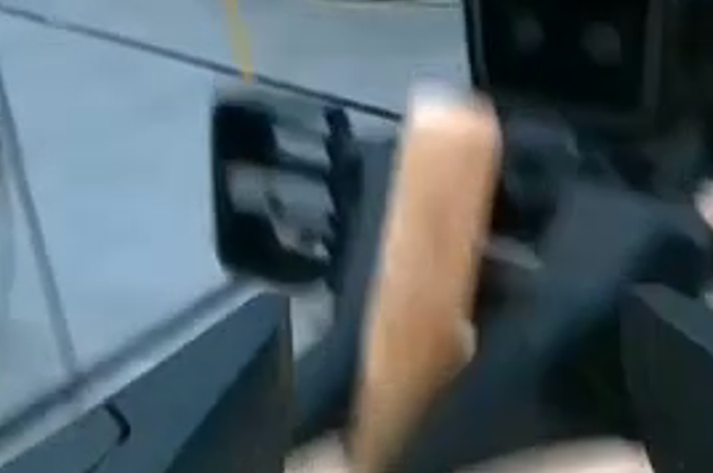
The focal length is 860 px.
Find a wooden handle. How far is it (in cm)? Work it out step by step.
Location: (421, 336)
Edge pixels: (362, 348), (462, 367)
Size in pixels = sqrt((462 - 362)^2 + (367 - 348)^2) = 102 px
Real size: about 1.8 cm
Distance = focal length * real size / size in pixels = 860 * 1.8 / 102 = 15.2 cm
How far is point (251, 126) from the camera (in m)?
0.239
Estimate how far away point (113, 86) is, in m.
3.763
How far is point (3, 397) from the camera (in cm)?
195.6
